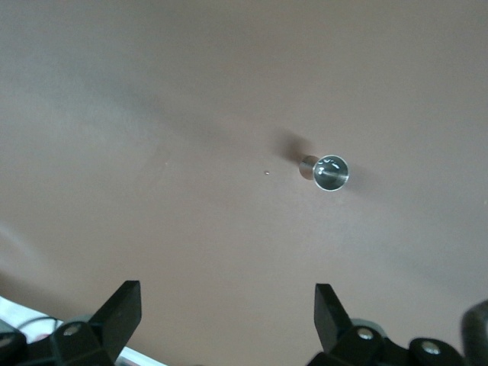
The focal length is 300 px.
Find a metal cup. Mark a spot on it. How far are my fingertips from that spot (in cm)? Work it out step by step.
Where the fingertips would meet: at (227, 298), depth: about 16.4 cm
Metal cup: at (328, 171), depth: about 39.6 cm
Ahead = object depth - fingertip depth = 39.6 - 16.4 = 23.2 cm
Right of the fingertips: about 12.0 cm
Down from the fingertips: about -8.2 cm
Straight-line distance = sqrt(ahead^2 + right^2 + down^2) = sqrt(23.2^2 + 12.0^2 + (-8.2)^2) = 27.4 cm
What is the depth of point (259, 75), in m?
0.49
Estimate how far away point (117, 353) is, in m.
0.13
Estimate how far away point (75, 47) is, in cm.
48.2
